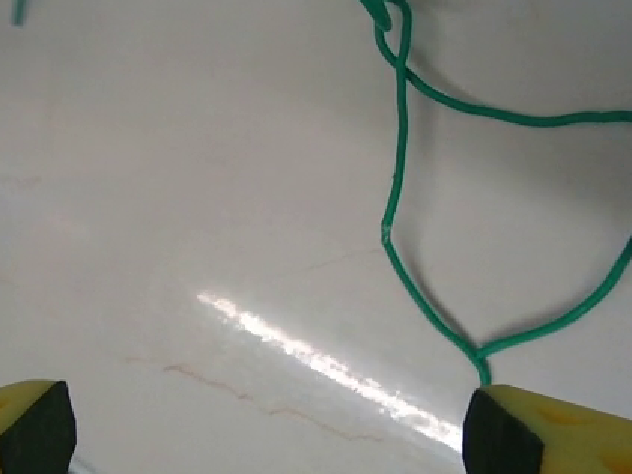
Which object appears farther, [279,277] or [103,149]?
[103,149]

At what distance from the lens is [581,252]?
181 millimetres

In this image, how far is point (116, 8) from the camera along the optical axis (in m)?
0.233

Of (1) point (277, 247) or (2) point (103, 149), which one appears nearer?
(1) point (277, 247)

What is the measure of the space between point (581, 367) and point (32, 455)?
0.516ft

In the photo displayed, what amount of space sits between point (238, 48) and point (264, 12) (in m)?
0.016

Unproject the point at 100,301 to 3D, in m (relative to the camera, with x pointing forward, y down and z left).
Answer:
(0.250, 0.028, 0.093)

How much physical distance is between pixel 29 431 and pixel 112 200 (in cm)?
17.7

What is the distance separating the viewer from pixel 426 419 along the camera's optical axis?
203mm

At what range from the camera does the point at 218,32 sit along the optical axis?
0.713ft

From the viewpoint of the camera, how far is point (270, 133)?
21.4cm

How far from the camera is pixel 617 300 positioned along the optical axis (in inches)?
7.05

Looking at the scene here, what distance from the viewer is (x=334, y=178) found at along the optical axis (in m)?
0.206

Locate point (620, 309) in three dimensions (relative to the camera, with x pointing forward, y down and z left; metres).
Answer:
(0.179, 0.020, -0.087)

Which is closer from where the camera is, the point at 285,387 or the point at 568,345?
the point at 568,345

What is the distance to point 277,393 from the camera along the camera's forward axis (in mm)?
223

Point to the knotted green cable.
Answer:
(401,140)

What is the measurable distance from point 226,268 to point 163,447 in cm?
8.2
